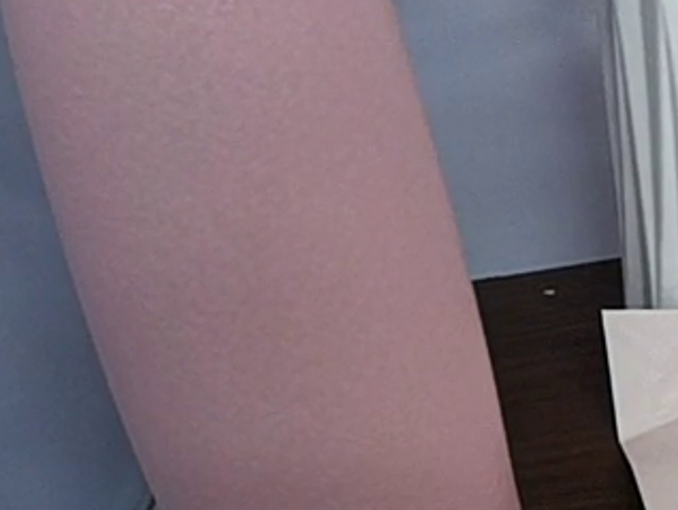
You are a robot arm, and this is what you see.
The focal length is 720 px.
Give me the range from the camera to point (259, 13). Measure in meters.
0.140 m

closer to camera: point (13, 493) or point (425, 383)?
Point (425, 383)

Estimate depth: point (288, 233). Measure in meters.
0.154 m

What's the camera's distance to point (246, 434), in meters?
0.168 m

